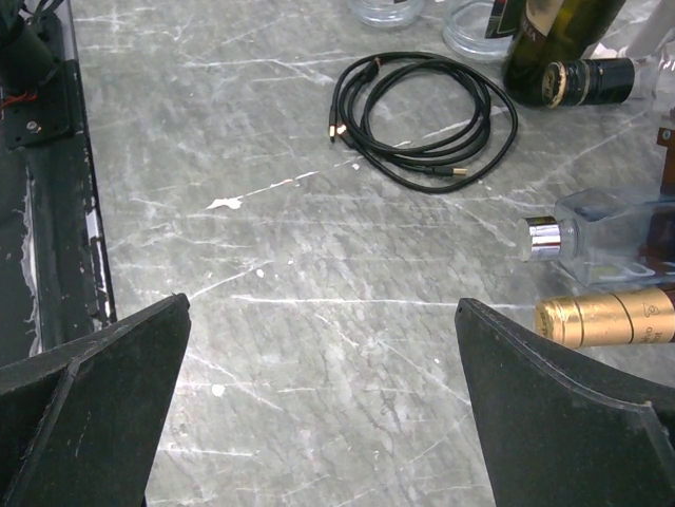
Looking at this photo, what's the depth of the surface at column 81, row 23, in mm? Roughly 565 millimeters.
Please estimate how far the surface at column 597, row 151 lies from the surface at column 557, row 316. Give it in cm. Roughly 28.4 centimeters.
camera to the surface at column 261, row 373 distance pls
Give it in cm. Roughly 38.1 centimeters.
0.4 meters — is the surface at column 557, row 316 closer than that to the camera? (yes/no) Yes.
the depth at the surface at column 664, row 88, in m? Roughly 0.287 meters.
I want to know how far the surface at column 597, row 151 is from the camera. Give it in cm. Roughly 45.1 centimeters.
